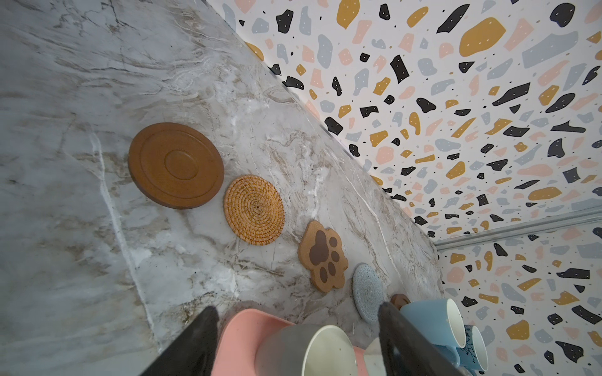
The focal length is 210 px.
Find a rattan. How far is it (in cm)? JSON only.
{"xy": [254, 208], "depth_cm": 32.8}
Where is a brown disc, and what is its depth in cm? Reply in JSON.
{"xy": [174, 161], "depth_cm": 26.8}
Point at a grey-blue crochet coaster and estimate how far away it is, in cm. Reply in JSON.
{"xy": [368, 293], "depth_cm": 44.4}
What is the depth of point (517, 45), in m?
0.392
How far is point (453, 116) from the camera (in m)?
0.506
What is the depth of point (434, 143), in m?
0.567
